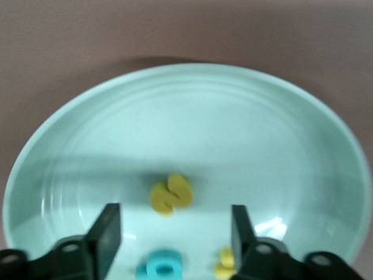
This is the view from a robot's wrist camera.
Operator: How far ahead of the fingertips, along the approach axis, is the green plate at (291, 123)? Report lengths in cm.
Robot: 0.8 centimeters.
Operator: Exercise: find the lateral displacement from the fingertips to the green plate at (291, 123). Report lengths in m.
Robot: 0.061 meters right.
